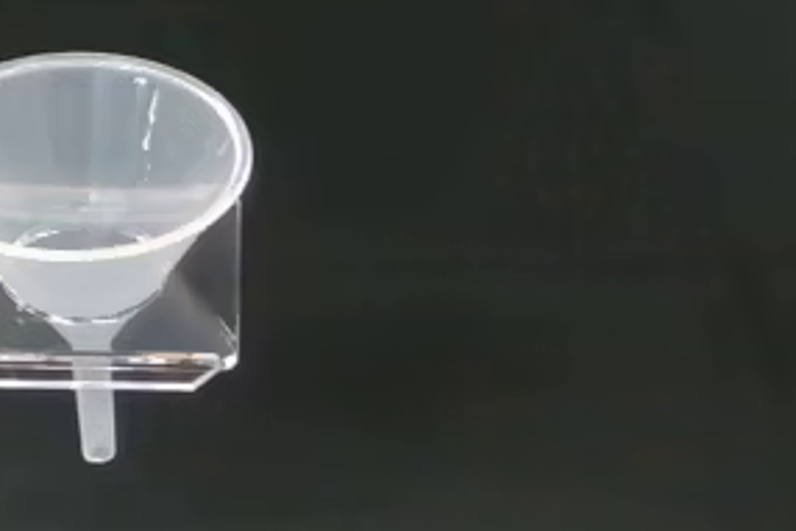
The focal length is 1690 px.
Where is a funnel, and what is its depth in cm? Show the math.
Location: (76, 170)
Edges: (7, 287), (242, 124)
Apparent span = sqrt((242 - 7)**2 + (287 - 124)**2) = 286 px
Actual span ~ 7.5 cm
Distance from the camera = focal length * actual span / apparent span = 1690 * 7.5 / 286 = 44.3 cm
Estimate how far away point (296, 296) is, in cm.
74.5
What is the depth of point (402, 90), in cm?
86.8
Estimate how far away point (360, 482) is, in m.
0.66
